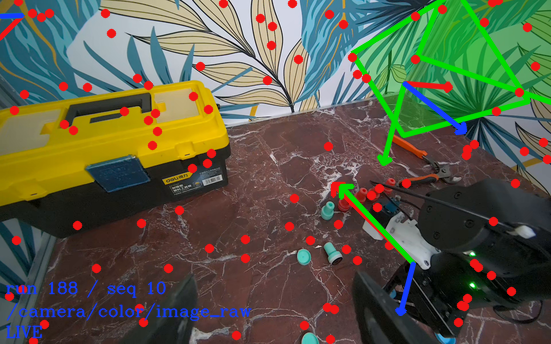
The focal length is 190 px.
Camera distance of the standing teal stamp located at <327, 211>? 16.1 in
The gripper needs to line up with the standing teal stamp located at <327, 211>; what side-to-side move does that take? Right by 4.4 in
